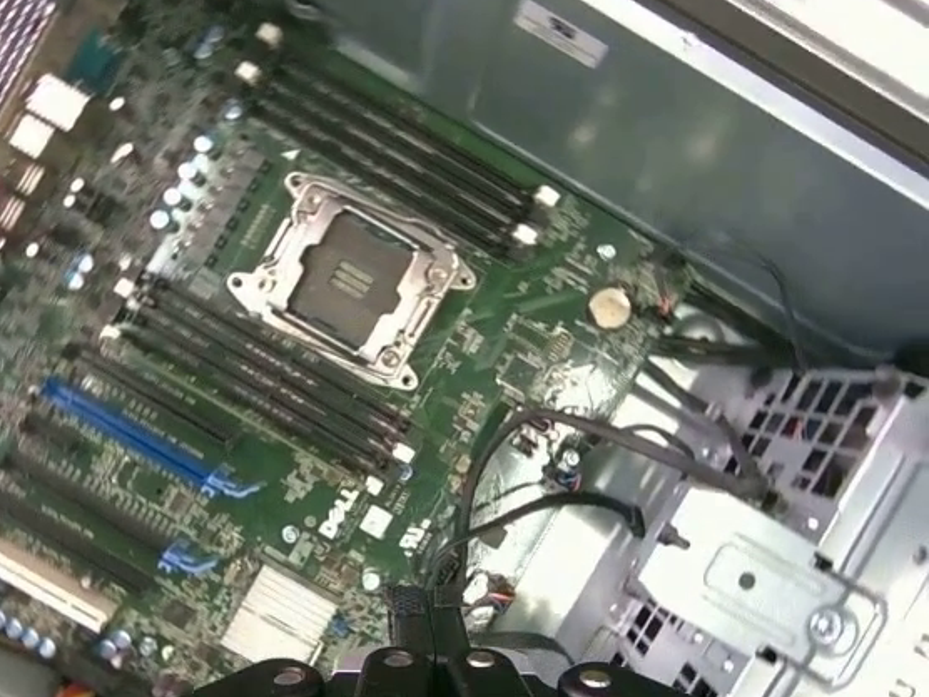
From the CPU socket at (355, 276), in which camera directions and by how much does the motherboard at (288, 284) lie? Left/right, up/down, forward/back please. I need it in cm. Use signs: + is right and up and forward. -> -3.1, -0.5, -0.6
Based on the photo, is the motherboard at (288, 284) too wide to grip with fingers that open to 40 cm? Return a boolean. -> false
